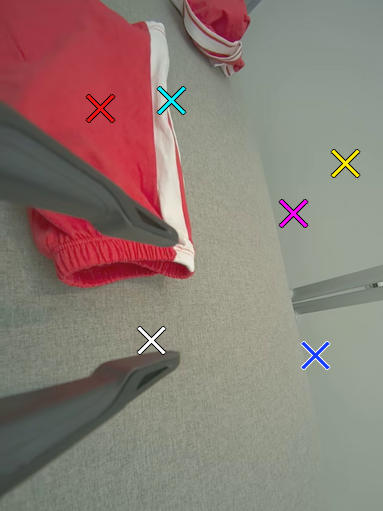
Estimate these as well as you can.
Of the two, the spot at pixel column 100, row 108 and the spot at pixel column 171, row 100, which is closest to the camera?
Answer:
Should be the spot at pixel column 100, row 108.
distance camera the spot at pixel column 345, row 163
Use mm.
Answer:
The depth is 676 millimeters.
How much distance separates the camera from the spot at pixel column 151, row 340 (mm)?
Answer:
Close to 216 millimeters.
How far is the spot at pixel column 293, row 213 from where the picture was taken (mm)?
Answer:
Estimated at 758 millimeters.
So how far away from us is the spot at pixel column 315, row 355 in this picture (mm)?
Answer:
About 655 millimeters from the camera.
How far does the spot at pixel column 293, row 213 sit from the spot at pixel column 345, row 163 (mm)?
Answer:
I'd say 169 millimeters.
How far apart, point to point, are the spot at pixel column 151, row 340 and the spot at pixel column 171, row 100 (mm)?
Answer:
Straight line: 294 millimeters.
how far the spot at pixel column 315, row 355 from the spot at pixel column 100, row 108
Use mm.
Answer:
They're about 698 millimeters apart.
